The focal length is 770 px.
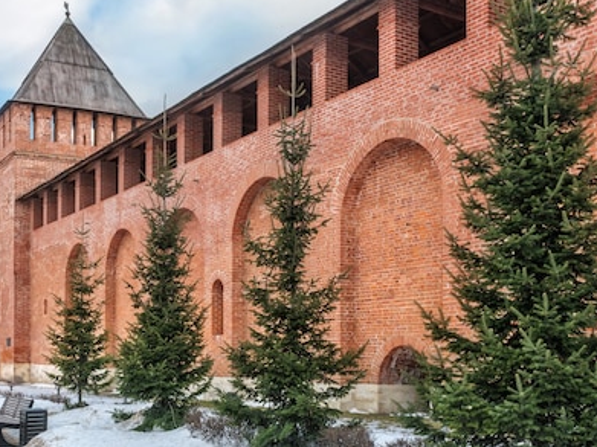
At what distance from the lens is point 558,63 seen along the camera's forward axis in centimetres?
640

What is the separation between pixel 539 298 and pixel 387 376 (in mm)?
7970

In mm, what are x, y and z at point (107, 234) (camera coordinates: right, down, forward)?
(-6105, 342, 24247)

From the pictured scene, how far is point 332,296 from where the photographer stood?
9698 mm

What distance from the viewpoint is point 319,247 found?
1512 centimetres

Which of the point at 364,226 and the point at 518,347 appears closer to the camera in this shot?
the point at 518,347

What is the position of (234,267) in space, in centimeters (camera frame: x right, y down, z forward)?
(-151, 104, 1797)

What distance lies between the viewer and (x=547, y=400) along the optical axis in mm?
5860

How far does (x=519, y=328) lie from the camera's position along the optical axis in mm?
6055

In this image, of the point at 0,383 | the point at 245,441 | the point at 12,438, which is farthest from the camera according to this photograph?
the point at 0,383

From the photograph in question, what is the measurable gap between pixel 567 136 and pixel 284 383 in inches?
187

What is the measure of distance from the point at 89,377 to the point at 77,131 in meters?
18.2

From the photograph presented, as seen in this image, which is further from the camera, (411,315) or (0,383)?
(0,383)

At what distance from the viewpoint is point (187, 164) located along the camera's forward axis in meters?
20.2

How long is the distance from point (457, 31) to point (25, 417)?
40.1ft

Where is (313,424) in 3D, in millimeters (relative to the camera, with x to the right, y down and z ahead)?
(185, 2477, 9403)

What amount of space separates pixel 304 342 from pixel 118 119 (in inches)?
1047

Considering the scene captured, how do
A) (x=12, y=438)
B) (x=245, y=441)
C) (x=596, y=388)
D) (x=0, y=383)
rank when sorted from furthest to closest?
(x=0, y=383)
(x=12, y=438)
(x=245, y=441)
(x=596, y=388)

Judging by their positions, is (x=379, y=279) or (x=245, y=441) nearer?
(x=245, y=441)

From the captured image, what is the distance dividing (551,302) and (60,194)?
83.0ft

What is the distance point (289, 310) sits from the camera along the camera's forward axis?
31.2 ft

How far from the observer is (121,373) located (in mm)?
13056

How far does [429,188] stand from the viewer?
13035 millimetres
